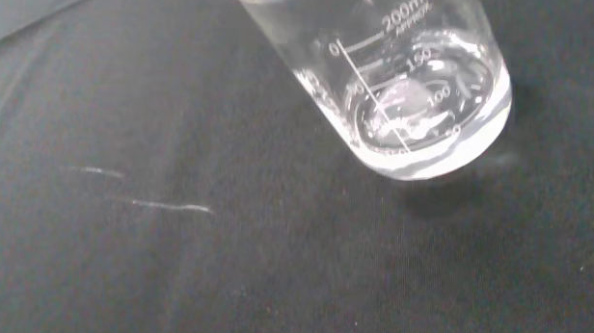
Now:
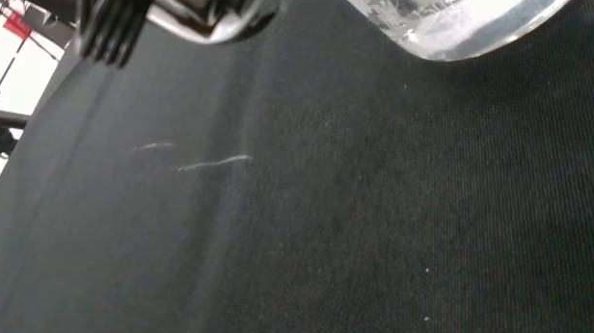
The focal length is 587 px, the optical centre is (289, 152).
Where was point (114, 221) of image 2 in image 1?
[55, 234]
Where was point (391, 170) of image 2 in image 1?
[333, 252]
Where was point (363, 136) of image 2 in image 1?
[311, 220]
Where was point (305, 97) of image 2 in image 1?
[261, 173]
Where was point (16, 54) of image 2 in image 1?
out of view
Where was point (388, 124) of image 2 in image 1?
[331, 216]
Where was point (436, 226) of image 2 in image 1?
[364, 299]
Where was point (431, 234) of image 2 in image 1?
[360, 303]
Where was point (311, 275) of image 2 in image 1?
[268, 317]
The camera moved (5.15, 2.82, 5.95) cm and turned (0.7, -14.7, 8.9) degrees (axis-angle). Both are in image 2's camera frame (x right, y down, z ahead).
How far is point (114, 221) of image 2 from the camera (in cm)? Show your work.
Same point in image 1: (55, 234)
Lens distortion: small
With the camera's turn undone = (55, 234) rotated by (-0.7, 14.7, -8.9) degrees = (230, 258)
Parallax in x = 230 - 114 = 116 px
Pixels from centre = 230 - 289 = -59 px
Depth = (focal length · move right - pixels from centre · move ahead) / parallax = (587 · 5.15 - (-59) · 5.95) / 116 = (3023.05 - (-351.05)) / 116 = 3374.1 / 116 = 29.1 cm
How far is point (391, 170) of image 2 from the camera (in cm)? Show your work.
Same point in image 1: (333, 252)
Lens distortion: small
With the camera's turn undone = (333, 252) rotated by (-0.7, 14.7, -8.9) degrees = (508, 245)
Parallax in x = 508 - 391 = 117 px
Pixels from centre = 508 - 289 = 219 px
Depth = (focal length · move right - pixels from centre · move ahead) / parallax = (587 · 5.15 - 219 · 5.95) / 117 = (3023.05 - 1303.05) / 117 = 1720 / 117 = 14.7 cm
